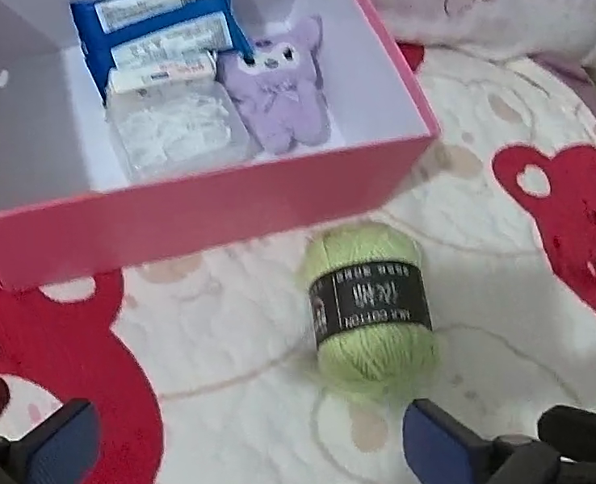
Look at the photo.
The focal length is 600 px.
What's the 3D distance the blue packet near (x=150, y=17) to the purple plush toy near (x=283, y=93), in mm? 108 mm
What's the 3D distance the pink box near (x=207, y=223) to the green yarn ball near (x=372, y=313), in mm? 107 mm
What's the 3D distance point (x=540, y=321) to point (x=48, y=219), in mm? 350 mm
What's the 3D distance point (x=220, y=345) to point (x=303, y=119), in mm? 170 mm
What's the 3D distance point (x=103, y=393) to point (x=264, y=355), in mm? 101 mm
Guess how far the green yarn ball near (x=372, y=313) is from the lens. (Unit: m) 0.337 m
